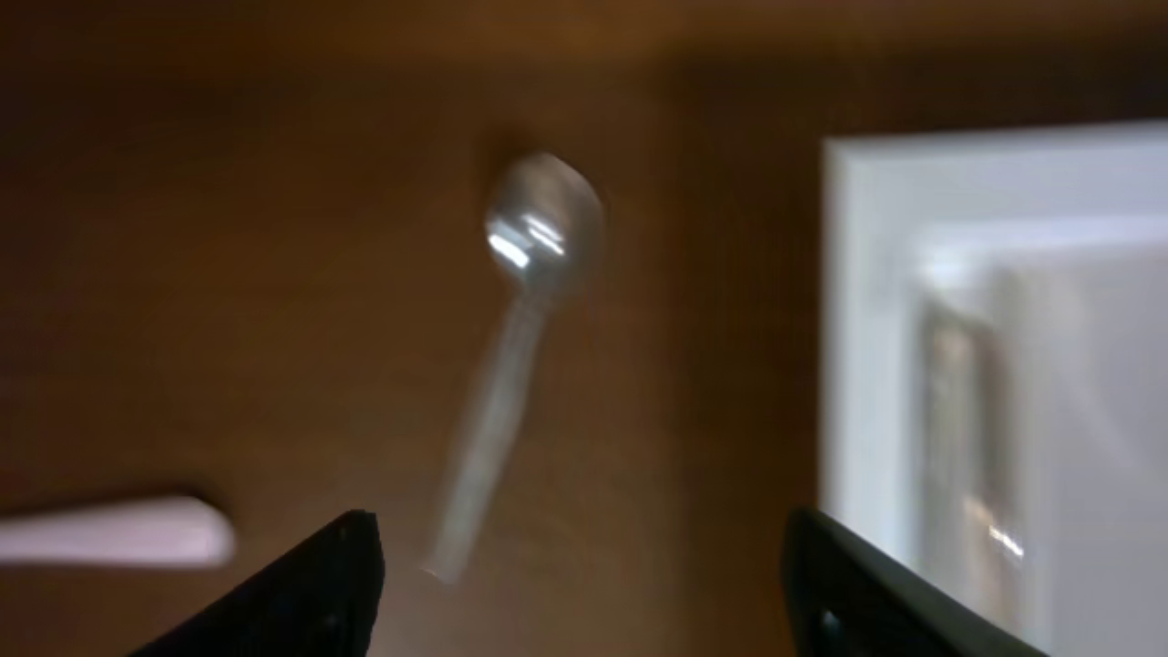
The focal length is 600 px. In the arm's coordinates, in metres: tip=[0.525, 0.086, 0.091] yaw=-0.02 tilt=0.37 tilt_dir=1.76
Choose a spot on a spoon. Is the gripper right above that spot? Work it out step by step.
Spoon: at (544, 218)
Going straight down, the gripper lands at: (607, 403)
Error right in the image ≈ -0.020 m
Error up in the image ≈ 0.059 m
Image right, in the arm's axes = (cos(yaw), sin(yaw)) = (cos(-0.02), sin(-0.02)) = (1.000, -0.020)
Image up, in the arm's axes = (-sin(yaw), cos(yaw)) = (0.020, 1.000)
Move = error right × image right + error up × image up = -0.020 × (1.000, -0.020) + 0.059 × (0.020, 1.000) = (-0.019, 0.059) m
New position = tip + move = (0.525, 0.086) + (-0.019, 0.059) = (0.506, 0.145) m
Distance to move = √((-0.019)² + 0.059²) = 0.062 m
Lined up (within 0.02 m)? 0.062 ≥ 0.02, so no
